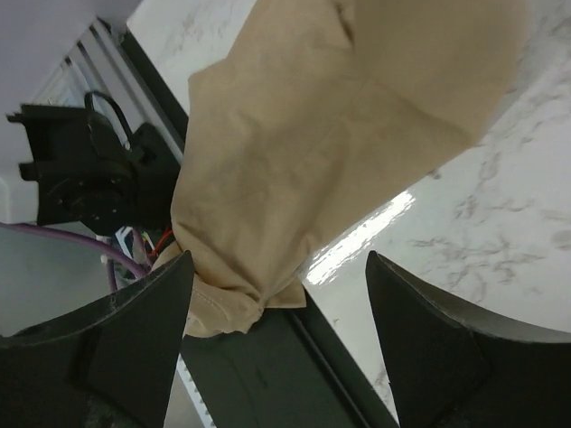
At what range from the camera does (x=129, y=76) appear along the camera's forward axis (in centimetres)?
44.2

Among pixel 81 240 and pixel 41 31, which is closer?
pixel 81 240

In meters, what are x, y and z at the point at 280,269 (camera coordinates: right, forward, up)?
(-0.004, 0.282, -0.044)

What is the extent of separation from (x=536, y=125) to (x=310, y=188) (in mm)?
171

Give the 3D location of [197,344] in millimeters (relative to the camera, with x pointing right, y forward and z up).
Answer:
(-84, 334, -124)

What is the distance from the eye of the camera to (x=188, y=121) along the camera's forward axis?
1.288 feet

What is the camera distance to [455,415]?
0.245 feet

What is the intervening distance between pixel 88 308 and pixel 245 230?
0.636 ft

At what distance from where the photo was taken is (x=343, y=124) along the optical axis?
30.9 centimetres

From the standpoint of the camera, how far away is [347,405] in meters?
0.274

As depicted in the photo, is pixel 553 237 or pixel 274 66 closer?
pixel 553 237

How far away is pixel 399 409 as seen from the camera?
0.361 feet

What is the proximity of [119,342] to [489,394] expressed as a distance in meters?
0.078

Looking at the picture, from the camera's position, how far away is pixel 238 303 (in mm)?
251

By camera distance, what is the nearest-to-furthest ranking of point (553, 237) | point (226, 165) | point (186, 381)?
point (553, 237)
point (226, 165)
point (186, 381)

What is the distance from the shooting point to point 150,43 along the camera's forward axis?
438mm

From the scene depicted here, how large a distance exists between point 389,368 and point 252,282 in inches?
6.56

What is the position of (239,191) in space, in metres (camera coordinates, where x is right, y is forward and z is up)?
(-0.038, 0.295, 0.018)

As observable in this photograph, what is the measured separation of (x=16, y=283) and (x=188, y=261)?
496mm

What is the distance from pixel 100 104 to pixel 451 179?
0.419m

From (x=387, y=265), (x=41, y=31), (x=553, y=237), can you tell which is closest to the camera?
(x=387, y=265)

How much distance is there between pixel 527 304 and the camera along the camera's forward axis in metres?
0.233
